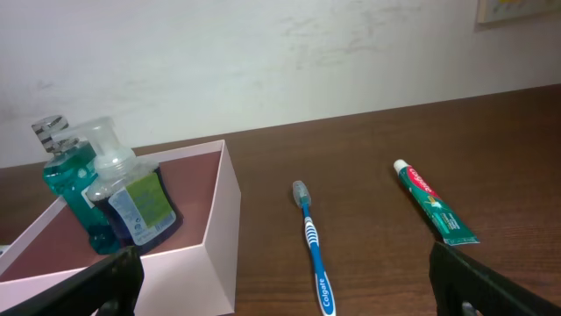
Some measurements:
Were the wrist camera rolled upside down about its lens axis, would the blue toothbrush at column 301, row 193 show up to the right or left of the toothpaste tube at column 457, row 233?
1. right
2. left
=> 1.
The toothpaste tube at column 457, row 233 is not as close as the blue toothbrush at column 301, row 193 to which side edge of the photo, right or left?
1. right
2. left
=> 2.
